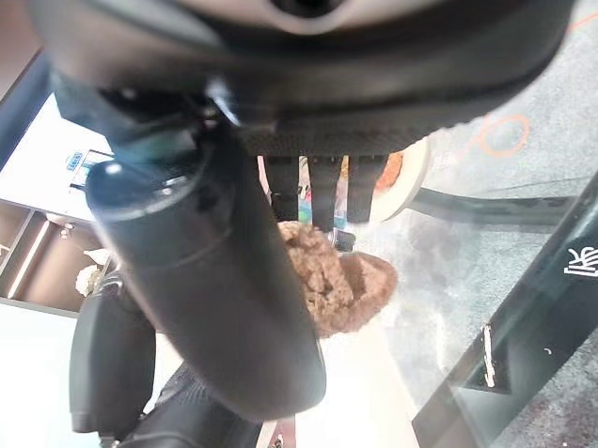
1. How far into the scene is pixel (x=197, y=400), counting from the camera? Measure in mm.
142 millimeters or so.
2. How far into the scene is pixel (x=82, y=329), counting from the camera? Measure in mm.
146 millimeters or so.
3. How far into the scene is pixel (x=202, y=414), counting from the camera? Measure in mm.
135 millimeters or so.
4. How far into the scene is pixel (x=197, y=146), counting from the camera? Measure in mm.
52 millimeters or so.
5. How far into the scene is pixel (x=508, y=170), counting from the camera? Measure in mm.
593 millimeters or so.
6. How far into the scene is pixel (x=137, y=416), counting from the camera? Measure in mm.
145 millimeters or so.
